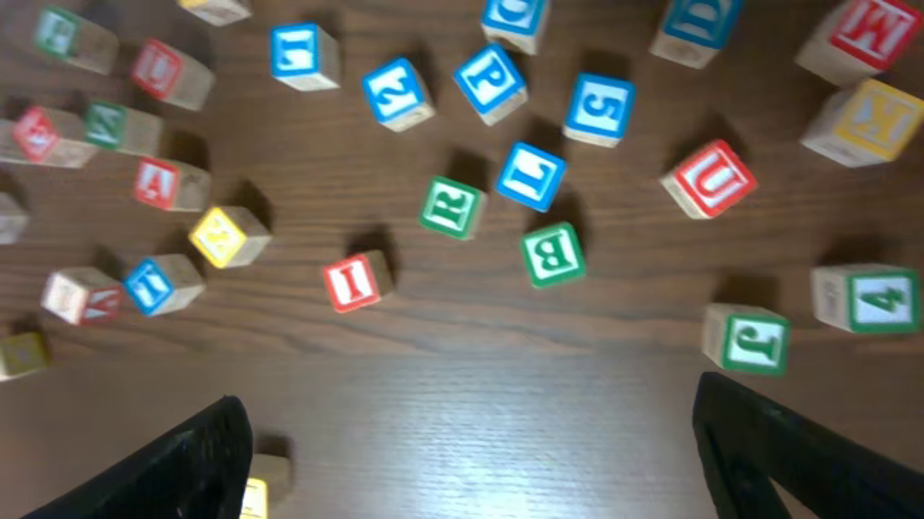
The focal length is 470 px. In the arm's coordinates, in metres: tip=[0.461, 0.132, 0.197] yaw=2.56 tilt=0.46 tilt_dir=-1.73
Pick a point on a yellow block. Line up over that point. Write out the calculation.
Yellow block: at (881, 120)
Spot straight below the gripper: (523, 308)
Offset right in the picture ≈ 0.173 m
Offset up in the picture ≈ 0.099 m
Picture right, in the arm's axes = (cos(yaw), sin(yaw)) = (cos(2.56), sin(2.56)) = (-0.836, 0.549)
Picture up, in the arm's axes = (-sin(yaw), cos(yaw)) = (-0.549, -0.836)
Move = offset right × picture right + offset up × picture up = 0.173 × (-0.836, 0.549) + 0.099 × (-0.549, -0.836) = (-0.199, 0.012) m
New position = tip + move = (0.461, 0.132) + (-0.199, 0.012) = (0.262, 0.144) m
Distance to move = √((-0.199)² + 0.012²) = 0.199 m
Lined up before moving (within 0.02 m)? 0.199 ≥ 0.02, so no
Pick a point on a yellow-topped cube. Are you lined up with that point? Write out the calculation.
Yellow-topped cube: at (228, 237)
Spot straight below the gripper: (523, 308)
Offset right in the picture ≈ -0.184 m
Offset up in the picture ≈ 0.044 m
Picture right, in the arm's axes = (cos(yaw), sin(yaw)) = (cos(2.56), sin(2.56)) = (-0.836, 0.549)
Picture up, in the arm's axes = (-sin(yaw), cos(yaw)) = (-0.549, -0.836)
Move = offset right × picture right + offset up × picture up = -0.184 × (-0.836, 0.549) + 0.044 × (-0.549, -0.836) = (0.130, -0.138) m
New position = tip + move = (0.461, 0.132) + (0.130, -0.138) = (0.591, -0.006) m
Distance to move = √(0.130² + (-0.138)²) = 0.190 m
Lined up (within 0.02 m)? 0.190 ≥ 0.02, so no
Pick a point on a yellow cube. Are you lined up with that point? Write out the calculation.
Yellow cube: at (23, 358)
Spot straight below the gripper: (523, 308)
Offset right in the picture ≈ -0.381 m
Offset up in the picture ≈ -0.049 m
Picture right, in the arm's axes = (cos(yaw), sin(yaw)) = (cos(2.56), sin(2.56)) = (-0.836, 0.549)
Picture up, in the arm's axes = (-sin(yaw), cos(yaw)) = (-0.549, -0.836)
Move = offset right × picture right + offset up × picture up = -0.381 × (-0.836, 0.549) + (-0.049) × (-0.549, -0.836) = (0.345, -0.168) m
New position = tip + move = (0.461, 0.132) + (0.345, -0.168) = (0.806, -0.036) m
Distance to move = √(0.345² + (-0.168)²) = 0.384 m
Lined up (within 0.02 m)? 0.384 ≥ 0.02, so no
